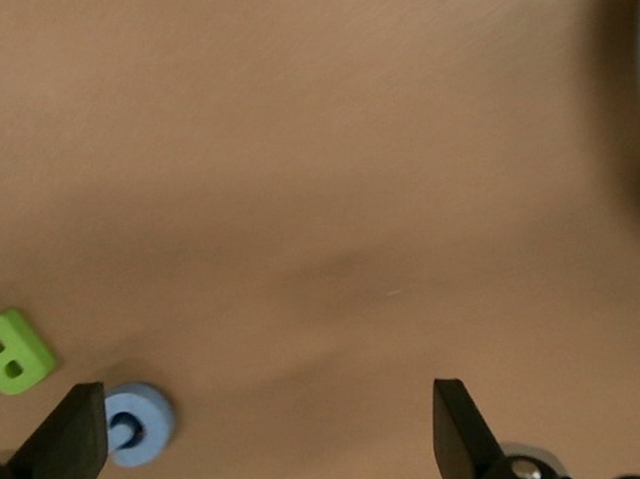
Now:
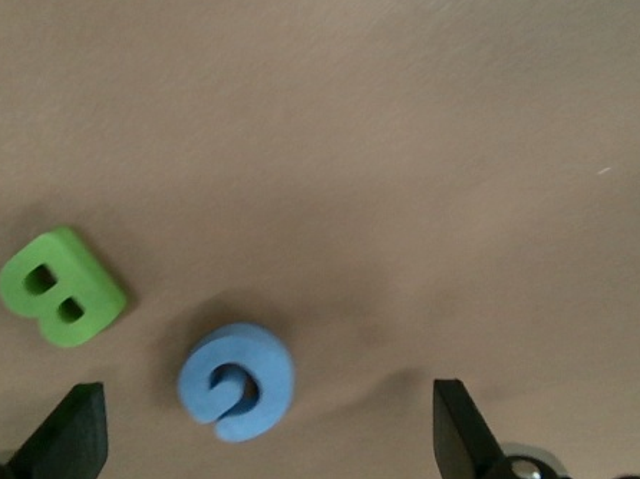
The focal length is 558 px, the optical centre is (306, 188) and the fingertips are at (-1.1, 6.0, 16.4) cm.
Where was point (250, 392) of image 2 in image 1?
[137, 433]
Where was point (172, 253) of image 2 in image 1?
[89, 330]
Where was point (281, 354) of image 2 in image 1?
[162, 406]
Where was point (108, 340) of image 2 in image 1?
[40, 390]
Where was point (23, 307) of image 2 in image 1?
out of view
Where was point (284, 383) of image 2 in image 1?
[162, 427]
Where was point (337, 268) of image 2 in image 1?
[204, 347]
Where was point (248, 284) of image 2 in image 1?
[140, 355]
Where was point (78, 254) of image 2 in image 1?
[20, 330]
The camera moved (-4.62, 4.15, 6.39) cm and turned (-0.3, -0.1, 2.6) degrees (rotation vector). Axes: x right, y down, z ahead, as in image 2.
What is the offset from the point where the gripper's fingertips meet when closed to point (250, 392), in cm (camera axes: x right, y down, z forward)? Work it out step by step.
Same point in image 1: (137, 433)
Lens distortion: small
Corrected for the turn = (137, 433) rotated by (0.3, 0.1, -2.6) degrees = (150, 437)
Parallax in x = 150 - 250 = -100 px
Pixels from centre = 150 - 306 = -156 px
Depth = (focal length * move right - pixels from centre * move ahead) / parallax = (558 * (-4.62) - (-156) * 6.39) / (-100) = (-2577.96 - (-996.84)) / (-100) = -1581.12 / (-100) = 15.8 cm
Right of the camera = (x - centre x) * depth / focal length = (250 - 306) * 15.8 / 558 = -1.6 cm
Down from the camera = (y - centre y) * depth / focal length = (392 - 188) * 15.8 / 558 = 5.8 cm
Offset = (right, down, depth) - fingertips = (-1.6, 5.8, 15.8) - (-1.1, 6.0, 16.4) = (-0.5, -0.2, -0.6) cm
Would the fingertips close on that exact spot? yes
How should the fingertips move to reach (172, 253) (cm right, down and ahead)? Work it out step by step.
Same point in image 1: (89, 330)
Lens distortion: small
Corrected for the turn = (89, 330) rotated by (0.3, 0.1, -2.6) degrees = (97, 336)
Parallax in y = 336 - 253 = 83 px
Pixels from centre = 336 - 188 = 148 px
Depth = (focal length * move down - pixels from centre * move ahead) / parallax = (558 * 4.15 - 148 * 6.39) / 83 = (2315.7 - 945.72) / 83 = 1369.98 / 83 = 16.5 cm
Right of the camera = (x - centre x) * depth / focal length = (172 - 306) * 16.5 / 558 = -4.0 cm
Down from the camera = (y - centre y) * depth / focal length = (253 - 188) * 16.5 / 558 = 1.9 cm
Offset = (right, down, depth) - fingertips = (-4.0, 1.9, 16.5) - (-1.1, 6.0, 16.4) = (-2.9, -4.1, 0.1) cm
Would the fingertips close on that exact spot? no
